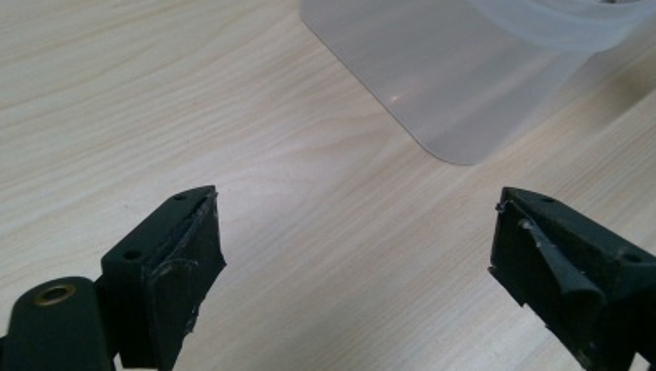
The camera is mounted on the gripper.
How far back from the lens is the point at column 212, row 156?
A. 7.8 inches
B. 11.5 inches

A

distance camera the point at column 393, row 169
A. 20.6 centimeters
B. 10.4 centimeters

A

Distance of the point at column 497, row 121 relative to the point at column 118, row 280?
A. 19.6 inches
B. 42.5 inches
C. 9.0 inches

C

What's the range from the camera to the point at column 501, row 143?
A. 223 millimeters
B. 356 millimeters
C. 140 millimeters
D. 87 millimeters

A

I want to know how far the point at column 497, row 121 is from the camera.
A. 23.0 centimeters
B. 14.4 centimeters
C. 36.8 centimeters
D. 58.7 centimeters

A

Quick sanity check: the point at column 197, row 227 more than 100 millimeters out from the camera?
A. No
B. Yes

A

